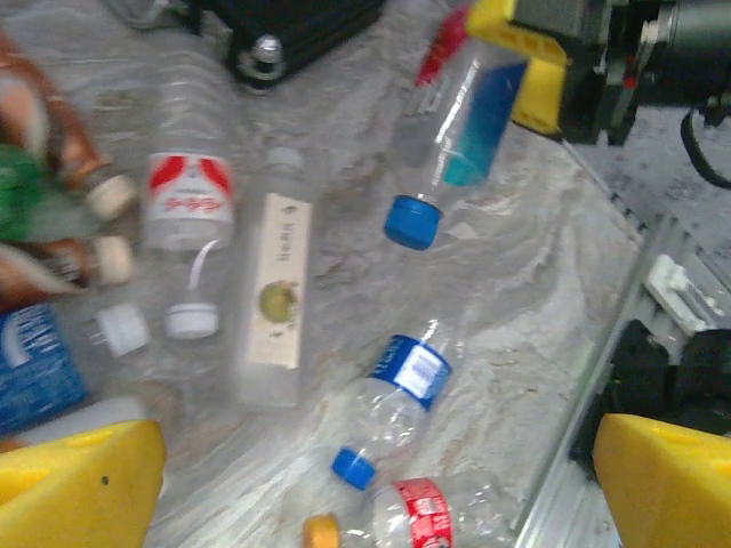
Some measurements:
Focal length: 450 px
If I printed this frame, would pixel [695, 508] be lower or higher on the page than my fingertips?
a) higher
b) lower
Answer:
b
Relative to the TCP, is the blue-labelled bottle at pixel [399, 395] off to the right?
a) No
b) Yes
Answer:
b
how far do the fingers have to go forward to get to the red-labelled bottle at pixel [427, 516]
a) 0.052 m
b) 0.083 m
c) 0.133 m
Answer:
c
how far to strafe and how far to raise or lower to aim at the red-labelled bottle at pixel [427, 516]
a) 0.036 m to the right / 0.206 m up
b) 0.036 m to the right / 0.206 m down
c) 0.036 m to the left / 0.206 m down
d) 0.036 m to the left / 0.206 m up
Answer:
b
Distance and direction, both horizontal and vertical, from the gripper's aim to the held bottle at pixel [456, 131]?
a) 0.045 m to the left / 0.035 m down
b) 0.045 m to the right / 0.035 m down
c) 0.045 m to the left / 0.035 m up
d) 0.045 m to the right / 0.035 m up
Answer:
d
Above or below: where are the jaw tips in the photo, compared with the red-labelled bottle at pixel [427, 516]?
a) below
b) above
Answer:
b
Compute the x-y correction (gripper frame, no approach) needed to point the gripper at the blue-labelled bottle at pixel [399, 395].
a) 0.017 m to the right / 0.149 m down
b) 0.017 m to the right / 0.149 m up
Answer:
a
